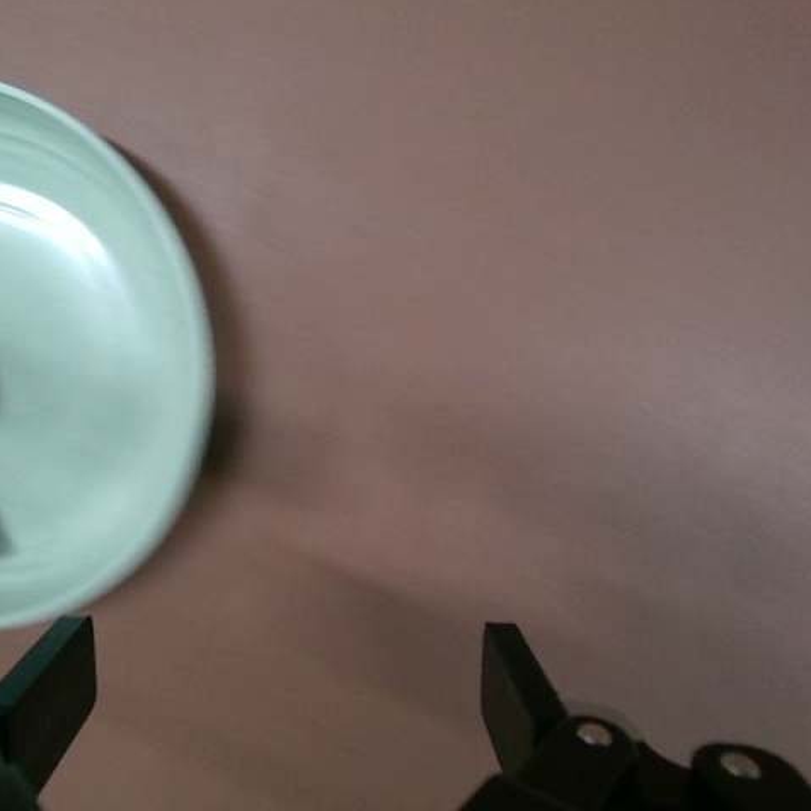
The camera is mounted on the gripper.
**Approach-axis distance from fingertips to the pale green plate at (120,249), please. [centimeters] Round it. Leave out the unit.**
8

**Tell me the sideways offset of the pale green plate at (120,249) relative to the end effector. [centimeters] Round it. Leave out the unit. Positive means right.**
-7

**Is moving up or moving down in the wrist cam view what aims the gripper at the pale green plate at (120,249)?**
up

